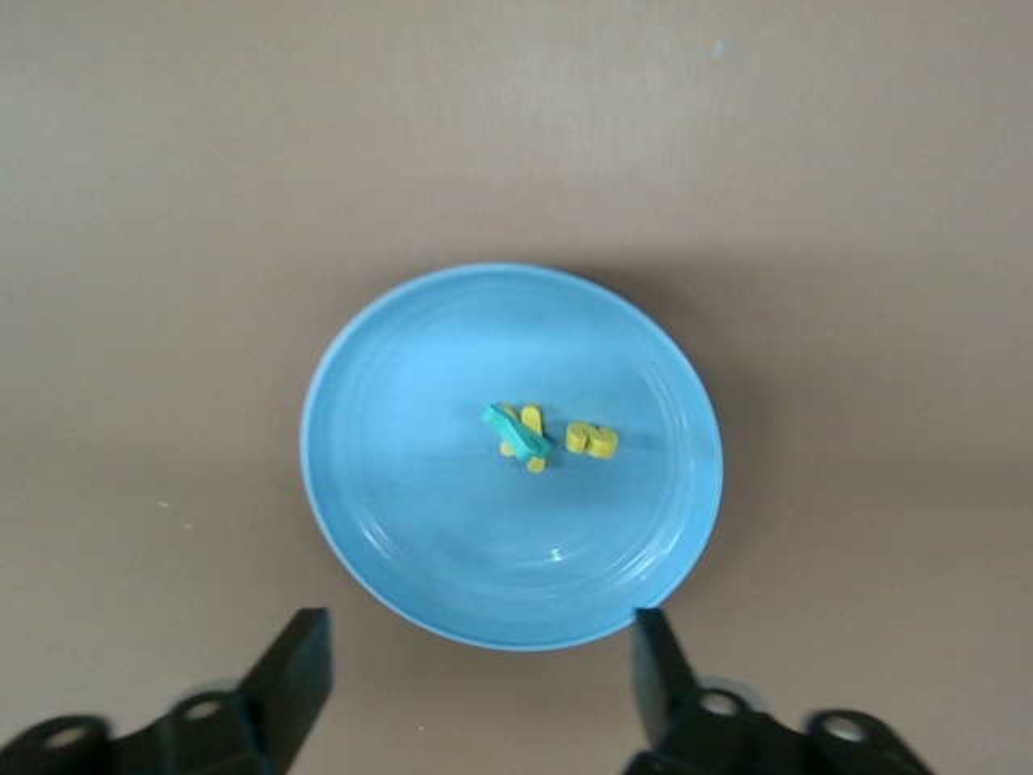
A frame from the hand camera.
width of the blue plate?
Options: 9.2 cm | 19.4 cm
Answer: 19.4 cm
